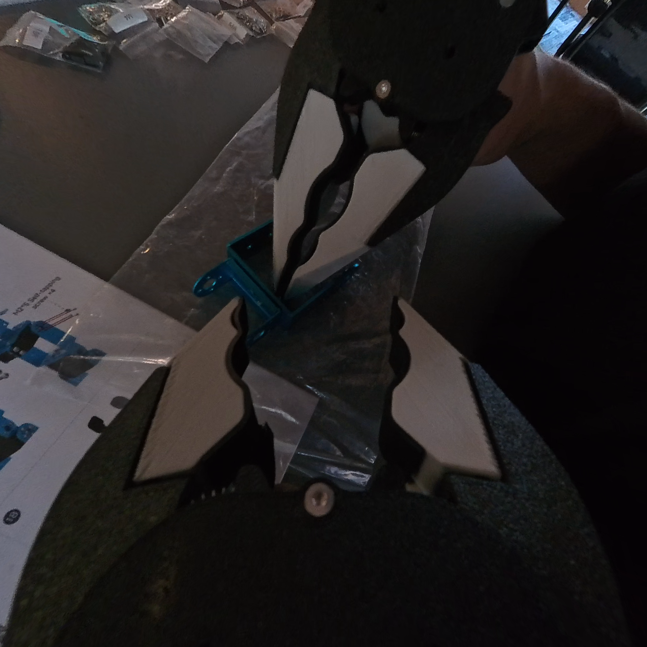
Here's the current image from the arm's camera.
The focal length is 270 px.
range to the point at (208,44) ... 0.240 metres.
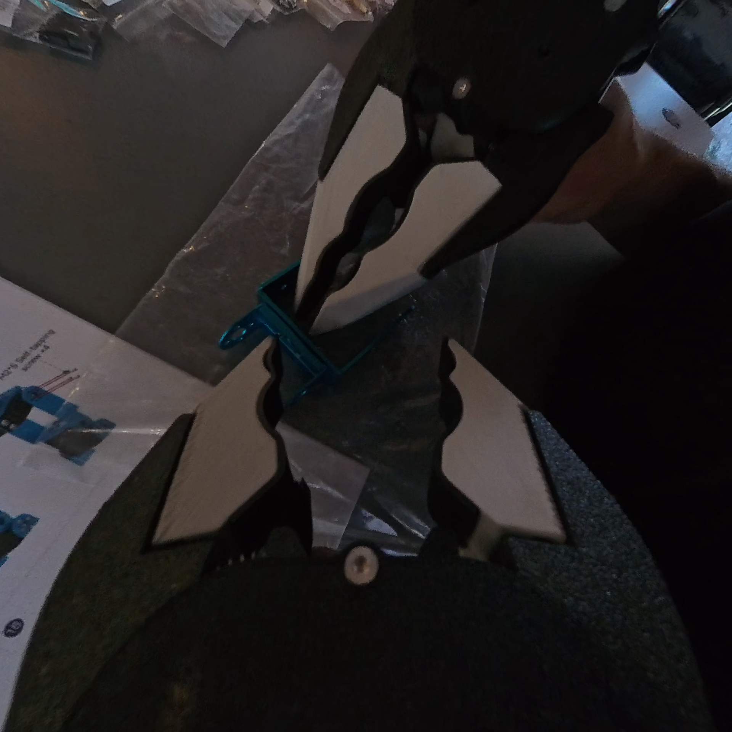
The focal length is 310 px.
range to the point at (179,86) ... 0.193 metres.
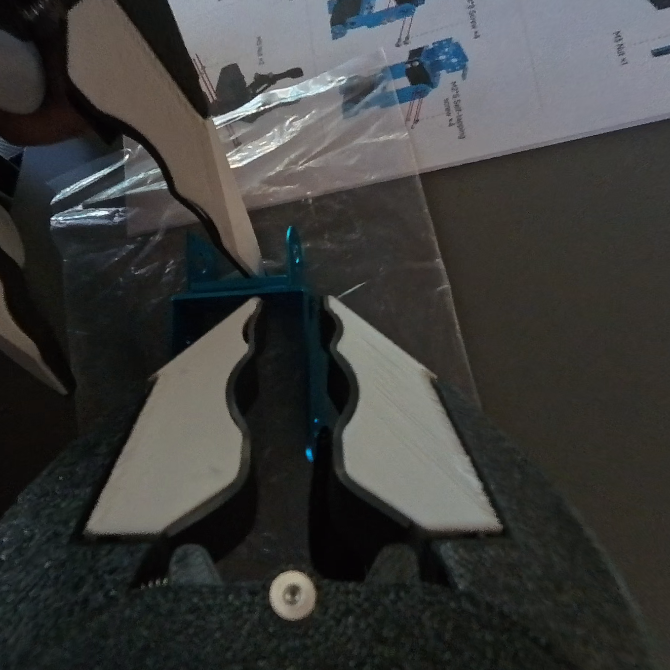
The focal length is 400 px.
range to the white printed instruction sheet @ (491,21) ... 0.173 metres.
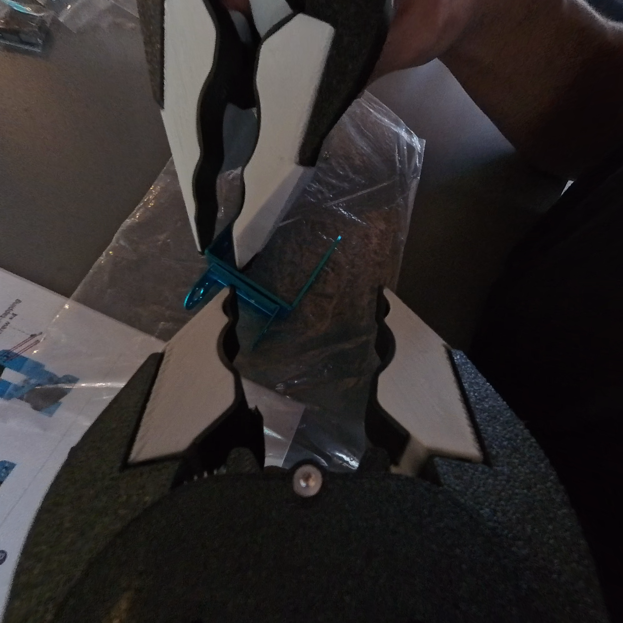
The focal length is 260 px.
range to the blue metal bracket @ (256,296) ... 0.144 metres.
